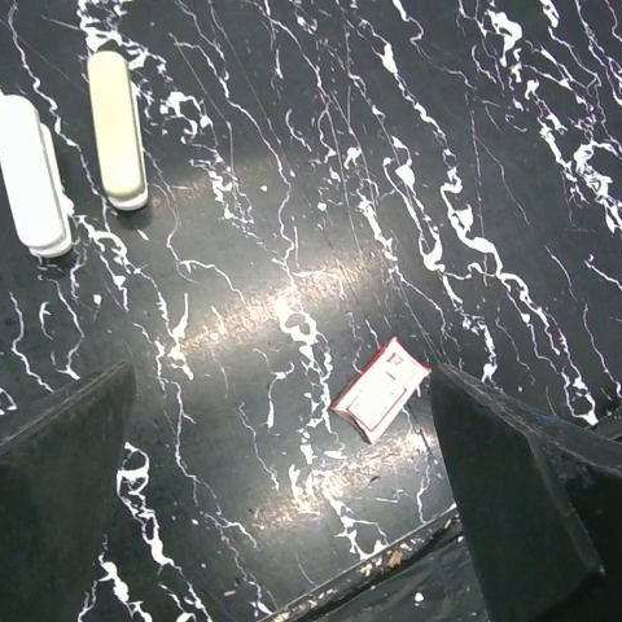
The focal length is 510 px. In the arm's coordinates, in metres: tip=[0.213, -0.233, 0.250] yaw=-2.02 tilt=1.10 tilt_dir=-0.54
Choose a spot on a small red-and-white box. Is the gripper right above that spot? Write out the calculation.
Small red-and-white box: at (373, 398)
Spot straight below the gripper: (232, 407)
Error right in the picture ≈ 0.103 m
Error up in the picture ≈ 0.007 m
Picture right, in the arm's axes = (cos(yaw), sin(yaw)) = (cos(-2.02), sin(-2.02)) = (-0.434, -0.901)
Picture up, in the arm's axes = (-sin(yaw), cos(yaw)) = (0.901, -0.434)
Move = error right * picture right + error up * picture up = 0.103 * (-0.434, -0.901) + 0.007 * (0.901, -0.434) = (-0.038, -0.096) m
Target = tip + move = (0.213, -0.233) + (-0.038, -0.096) = (0.175, -0.329) m
Distance to move = sqrt((-0.038)^2 + (-0.096)^2) = 0.103 m
Lined up (within 0.02 m)? 0.103 >= 0.02, so no
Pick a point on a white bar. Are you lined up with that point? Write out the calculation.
White bar: at (40, 207)
Spot straight below the gripper: (232, 407)
Error right in the picture ≈ -0.135 m
Error up in the picture ≈ 0.129 m
Picture right, in the arm's axes = (cos(yaw), sin(yaw)) = (cos(-2.02), sin(-2.02)) = (-0.434, -0.901)
Picture up, in the arm's axes = (-sin(yaw), cos(yaw)) = (0.901, -0.434)
Move = error right * picture right + error up * picture up = -0.135 * (-0.434, -0.901) + 0.129 * (0.901, -0.434) = (0.175, 0.066) m
Target = tip + move = (0.213, -0.233) + (0.175, 0.066) = (0.388, -0.167) m
Distance to move = sqrt(0.175^2 + 0.066^2) = 0.187 m
Lined up (within 0.02 m)? 0.187 >= 0.02, so no
